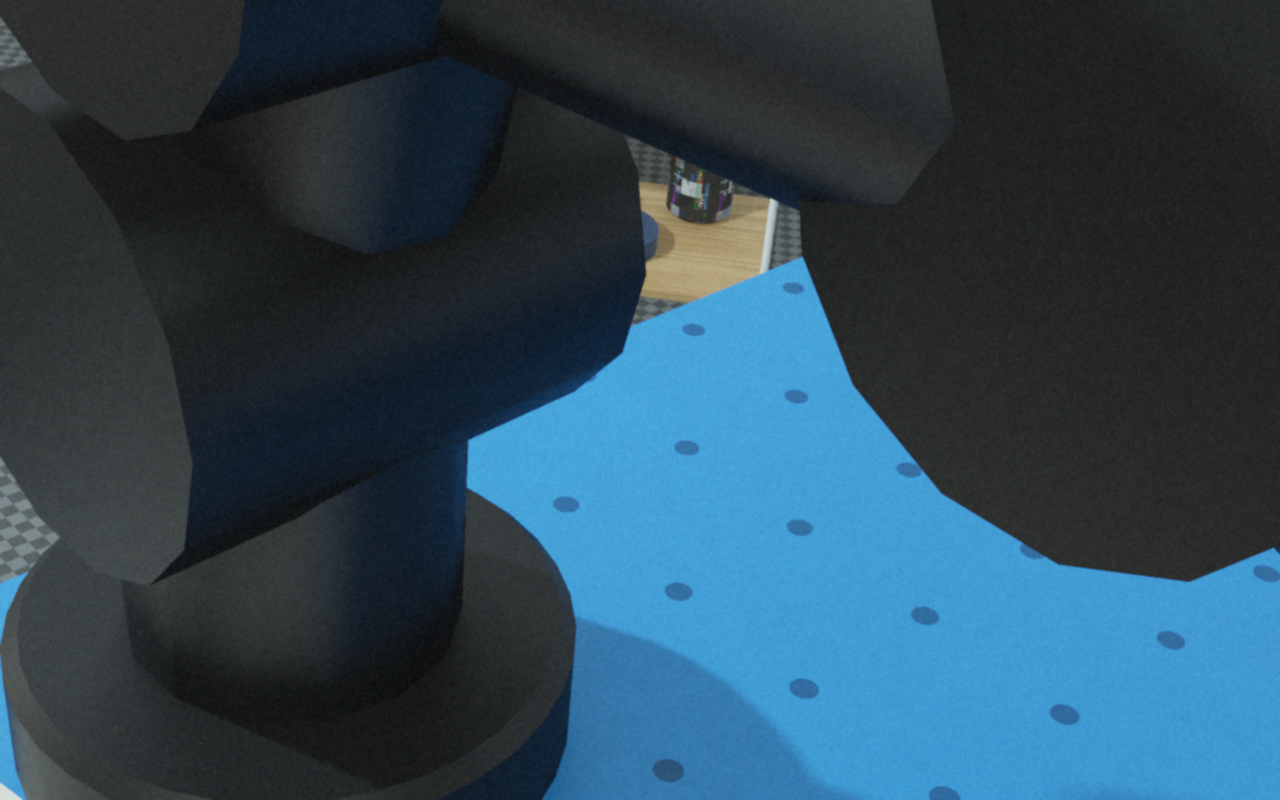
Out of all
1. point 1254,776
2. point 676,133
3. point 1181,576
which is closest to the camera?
point 1181,576

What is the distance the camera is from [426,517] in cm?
39.0

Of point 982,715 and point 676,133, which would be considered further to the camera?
point 982,715

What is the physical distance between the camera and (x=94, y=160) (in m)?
0.311

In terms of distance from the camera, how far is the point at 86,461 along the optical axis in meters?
0.350

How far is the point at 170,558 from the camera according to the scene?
0.337 meters

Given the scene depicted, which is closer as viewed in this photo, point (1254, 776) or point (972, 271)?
point (972, 271)

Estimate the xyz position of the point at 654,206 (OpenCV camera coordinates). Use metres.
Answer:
(0.017, -0.231, 2.245)

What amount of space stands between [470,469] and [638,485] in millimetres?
48

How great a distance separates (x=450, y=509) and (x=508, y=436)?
0.157m

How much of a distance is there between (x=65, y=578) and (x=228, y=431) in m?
0.132

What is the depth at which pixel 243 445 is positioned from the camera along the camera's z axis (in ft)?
1.062

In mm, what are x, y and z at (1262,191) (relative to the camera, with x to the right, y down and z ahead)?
(77, -26, 231)

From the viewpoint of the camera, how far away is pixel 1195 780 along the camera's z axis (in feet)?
1.505

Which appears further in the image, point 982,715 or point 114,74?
point 982,715

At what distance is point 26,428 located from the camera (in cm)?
36.7

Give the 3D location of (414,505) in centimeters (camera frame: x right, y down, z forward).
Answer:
(-4.6, 2.2, 38.4)

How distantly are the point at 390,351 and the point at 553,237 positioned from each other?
0.042 meters

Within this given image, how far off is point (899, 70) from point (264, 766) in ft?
0.687

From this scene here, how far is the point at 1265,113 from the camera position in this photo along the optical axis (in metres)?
0.227

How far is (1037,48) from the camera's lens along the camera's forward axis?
24.8 cm

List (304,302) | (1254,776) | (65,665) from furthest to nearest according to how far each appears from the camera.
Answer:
(1254,776), (65,665), (304,302)

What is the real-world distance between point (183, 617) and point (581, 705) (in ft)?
0.372
